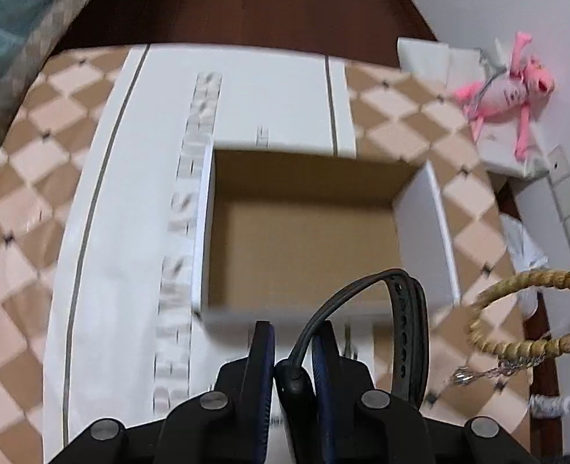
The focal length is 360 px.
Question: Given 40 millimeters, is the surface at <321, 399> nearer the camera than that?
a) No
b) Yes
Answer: a

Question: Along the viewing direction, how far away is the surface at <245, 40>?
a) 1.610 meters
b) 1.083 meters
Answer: b

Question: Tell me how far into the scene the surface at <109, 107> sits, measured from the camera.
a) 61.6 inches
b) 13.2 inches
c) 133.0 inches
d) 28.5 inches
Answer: b

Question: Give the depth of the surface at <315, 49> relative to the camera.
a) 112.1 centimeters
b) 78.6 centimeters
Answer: a

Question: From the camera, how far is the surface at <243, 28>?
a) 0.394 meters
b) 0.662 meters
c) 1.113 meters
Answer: c

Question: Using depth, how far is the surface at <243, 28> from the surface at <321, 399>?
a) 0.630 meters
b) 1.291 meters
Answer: b

